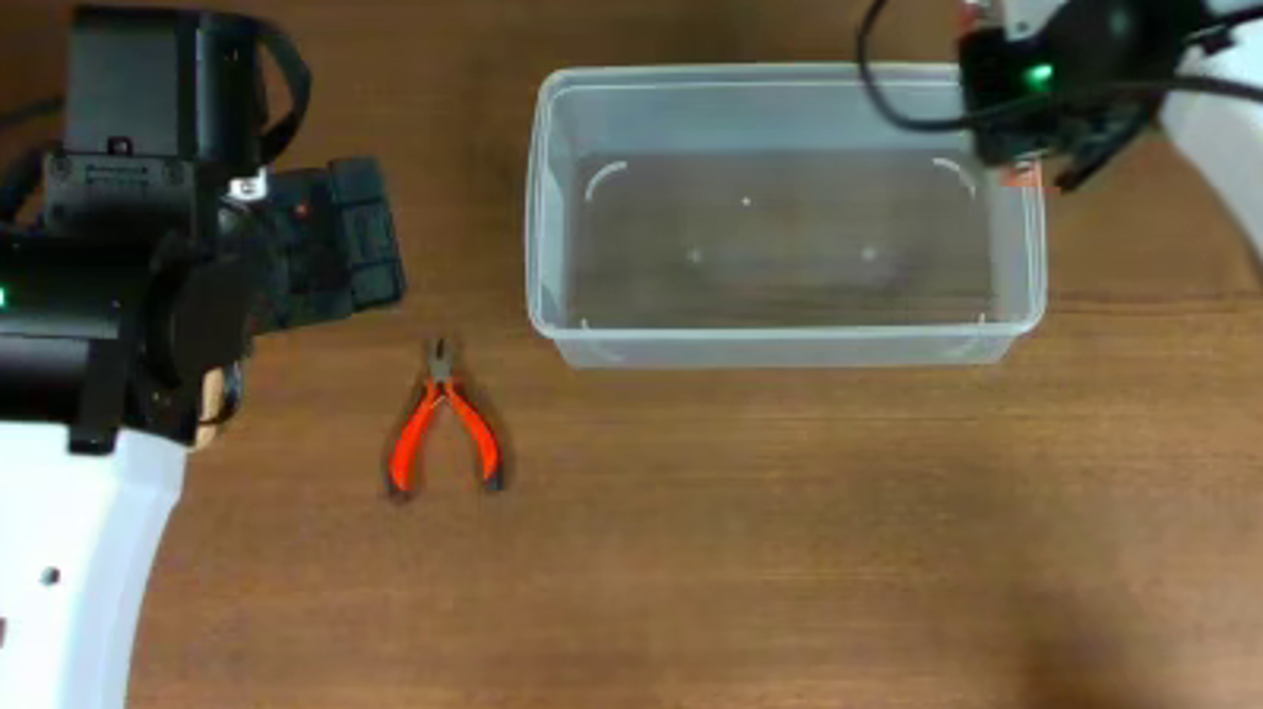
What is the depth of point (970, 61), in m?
0.71
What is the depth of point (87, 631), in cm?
41.0
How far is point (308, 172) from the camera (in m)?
0.60
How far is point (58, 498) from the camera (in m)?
0.41
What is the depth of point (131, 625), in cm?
43.8
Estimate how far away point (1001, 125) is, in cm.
70.9
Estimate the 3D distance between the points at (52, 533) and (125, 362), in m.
0.05
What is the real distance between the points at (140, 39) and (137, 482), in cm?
14.6
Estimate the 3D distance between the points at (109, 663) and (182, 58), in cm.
19.2
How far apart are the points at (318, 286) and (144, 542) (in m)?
0.19
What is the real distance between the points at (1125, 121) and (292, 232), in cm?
39.9
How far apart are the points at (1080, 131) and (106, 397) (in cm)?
46.0
